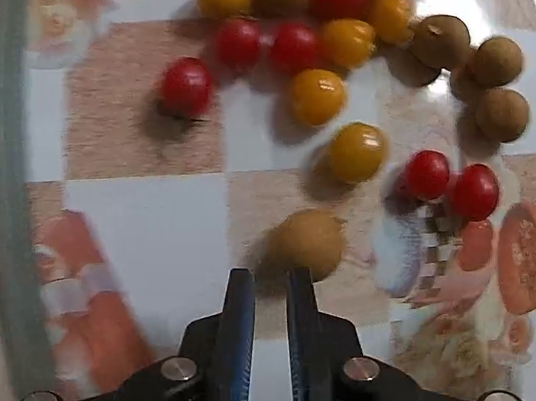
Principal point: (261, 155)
Where in 3D space is the kiwi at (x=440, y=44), relative to the camera? Use the camera axes x right, y down, z forward and give the answer in cm.
=> (7.1, -5.0, 17.2)
